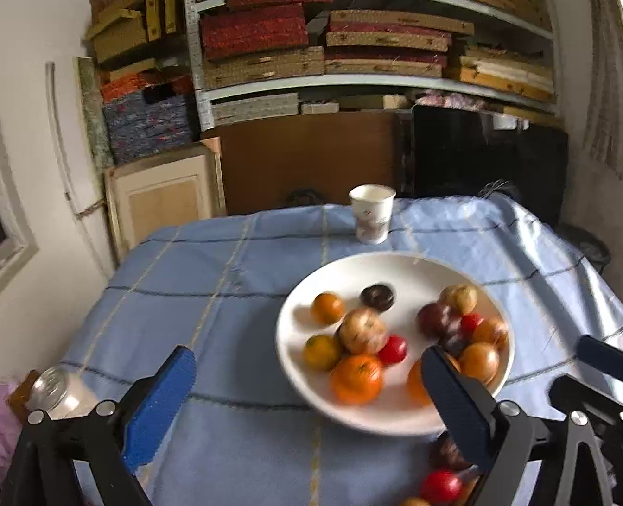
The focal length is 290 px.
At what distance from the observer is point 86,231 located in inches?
43.46

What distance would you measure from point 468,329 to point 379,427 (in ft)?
0.502

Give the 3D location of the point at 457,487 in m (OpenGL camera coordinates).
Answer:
(0.111, -0.173, -0.137)

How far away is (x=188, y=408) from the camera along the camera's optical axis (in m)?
0.239

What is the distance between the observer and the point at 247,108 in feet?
3.821

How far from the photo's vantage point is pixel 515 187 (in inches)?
44.59

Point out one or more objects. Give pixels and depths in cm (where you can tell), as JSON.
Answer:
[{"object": "white plate", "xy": [306, 285], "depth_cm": 34.5}, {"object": "glass jar", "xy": [51, 389]}, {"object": "white paper cup", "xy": [372, 213], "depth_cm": 44.6}]

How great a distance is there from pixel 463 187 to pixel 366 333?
1201 mm

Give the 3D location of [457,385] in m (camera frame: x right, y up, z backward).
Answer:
(0.049, -0.044, -0.079)

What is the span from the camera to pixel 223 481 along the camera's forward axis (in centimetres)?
17.6

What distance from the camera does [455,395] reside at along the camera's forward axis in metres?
0.079

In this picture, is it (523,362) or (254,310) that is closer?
(523,362)

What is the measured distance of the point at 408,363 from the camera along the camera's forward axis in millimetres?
266

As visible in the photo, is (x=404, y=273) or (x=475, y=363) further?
(x=404, y=273)

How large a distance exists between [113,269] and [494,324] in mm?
1668

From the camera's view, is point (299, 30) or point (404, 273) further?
point (299, 30)

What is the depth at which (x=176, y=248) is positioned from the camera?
0.519m

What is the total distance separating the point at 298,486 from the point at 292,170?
1.218m
